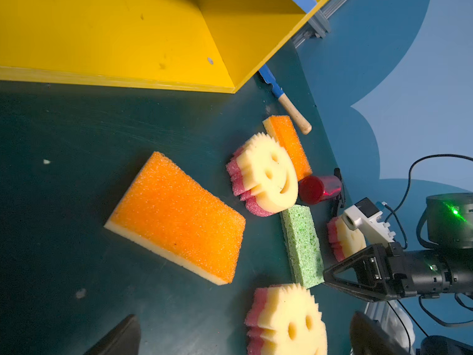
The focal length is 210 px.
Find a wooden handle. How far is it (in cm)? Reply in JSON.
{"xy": [296, 115], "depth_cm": 42.4}
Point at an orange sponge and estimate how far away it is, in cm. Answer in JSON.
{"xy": [167, 215], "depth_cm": 17.2}
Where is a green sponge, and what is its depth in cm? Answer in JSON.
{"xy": [302, 240], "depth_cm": 31.2}
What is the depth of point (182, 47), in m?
0.251
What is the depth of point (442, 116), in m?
0.499
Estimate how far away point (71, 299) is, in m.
0.132
